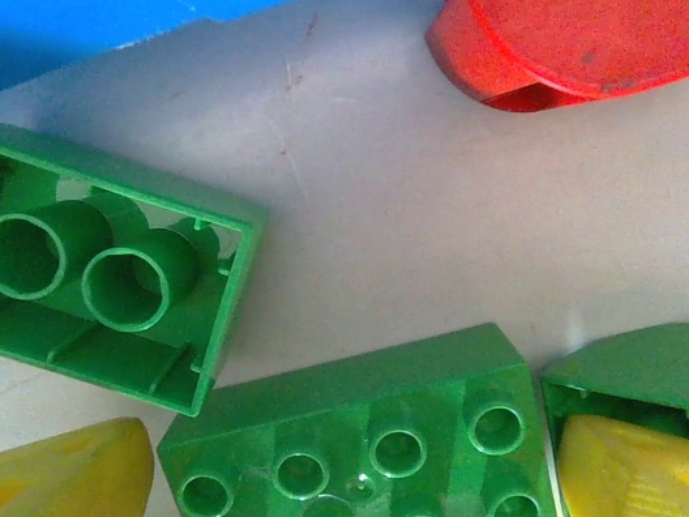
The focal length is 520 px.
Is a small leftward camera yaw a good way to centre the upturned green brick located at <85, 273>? yes
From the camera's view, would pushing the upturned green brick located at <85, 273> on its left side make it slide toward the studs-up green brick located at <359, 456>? yes
